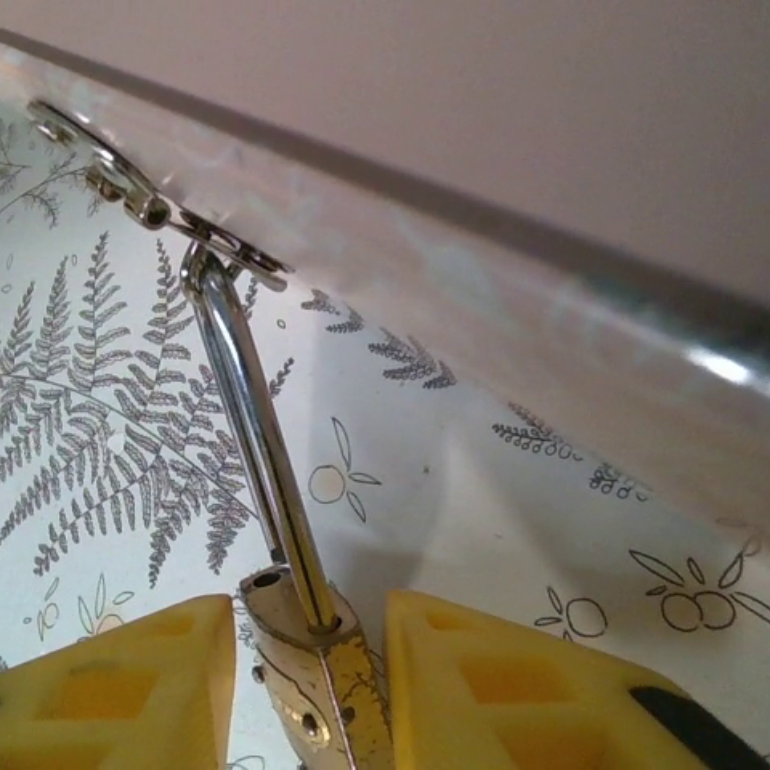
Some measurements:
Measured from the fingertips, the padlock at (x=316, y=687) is 1.4 cm away.
